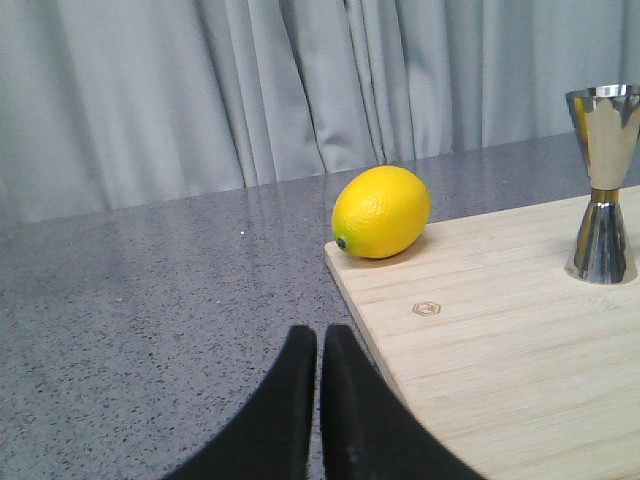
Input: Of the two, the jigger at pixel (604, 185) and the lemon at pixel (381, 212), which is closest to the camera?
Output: jigger
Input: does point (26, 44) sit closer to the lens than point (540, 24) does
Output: Yes.
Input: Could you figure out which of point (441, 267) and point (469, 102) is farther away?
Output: point (469, 102)
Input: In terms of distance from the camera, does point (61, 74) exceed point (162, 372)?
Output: Yes.
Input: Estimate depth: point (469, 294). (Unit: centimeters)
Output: 31.4
